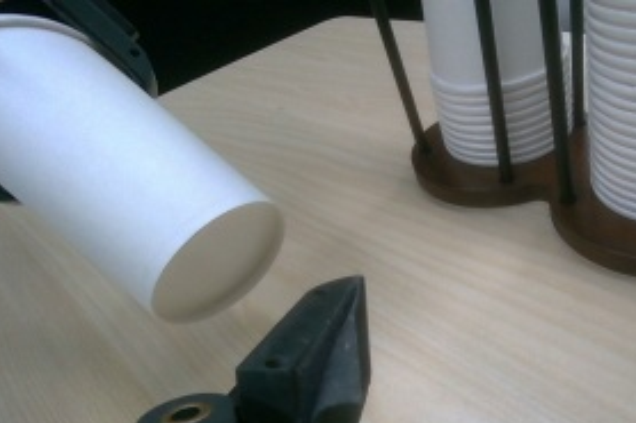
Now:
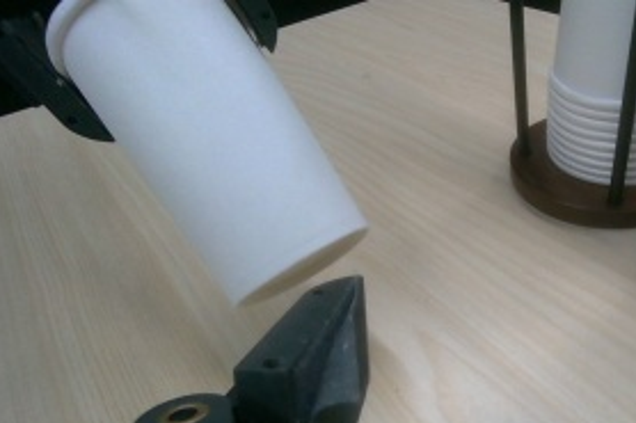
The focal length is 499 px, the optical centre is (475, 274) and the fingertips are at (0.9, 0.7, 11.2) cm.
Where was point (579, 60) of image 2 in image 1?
[449, 55]
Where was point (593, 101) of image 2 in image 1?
[466, 89]
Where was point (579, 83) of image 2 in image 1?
[453, 75]
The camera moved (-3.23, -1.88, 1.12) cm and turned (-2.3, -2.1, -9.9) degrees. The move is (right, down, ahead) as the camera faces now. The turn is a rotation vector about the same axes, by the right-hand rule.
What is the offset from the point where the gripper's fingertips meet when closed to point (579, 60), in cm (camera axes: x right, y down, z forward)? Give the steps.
In image 1: (449, 55)
Lens distortion: small
Without the rotation = (449, 55) rotated by (2.3, 2.1, 9.9) degrees = (507, 31)
Parallax in x = 507 - 579 = -72 px
Pixels from centre = 507 - 475 = 32 px
Depth = (focal length × move right - pixels from centre × move ahead) / parallax = (499 × (-3.23) - 32 × 1.12) / (-72) = (-1611.77 - 35.84) / (-72) = -1647.61 / (-72) = 22.9 cm
Right of the camera = (x - centre x) × depth / focal length = (579 - 475) × 22.9 / 499 = 4.8 cm
Down from the camera = (y - centre y) × depth / focal length = (60 - 274) × 22.9 / 499 = -9.8 cm
From the fingertips = (right, down, depth) - fingertips = (4.8, -9.8, 22.9) - (0.9, 0.7, 11.2) = (3.9, -10.5, 11.7) cm
Is that point where the fingertips would close? no
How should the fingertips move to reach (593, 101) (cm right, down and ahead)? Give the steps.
In image 1: (466, 89)
Lens distortion: small
Without the rotation = (466, 89) rotated by (2.3, 2.1, 9.9) degrees = (518, 69)
Parallax in x = 518 - 593 = -75 px
Pixels from centre = 518 - 475 = 43 px
Depth = (focal length × move right - pixels from centre × move ahead) / parallax = (499 × (-3.23) - 43 × 1.12) / (-75) = (-1611.77 - 48.16) / (-75) = -1659.93 / (-75) = 22.1 cm
Right of the camera = (x - centre x) × depth / focal length = (593 - 475) × 22.1 / 499 = 5.2 cm
Down from the camera = (y - centre y) × depth / focal length = (101 - 274) × 22.1 / 499 = -7.7 cm
From the fingertips = (right, down, depth) - fingertips = (5.2, -7.7, 22.1) - (0.9, 0.7, 11.2) = (4.3, -8.4, 10.9) cm
Is that point where the fingertips would close? no
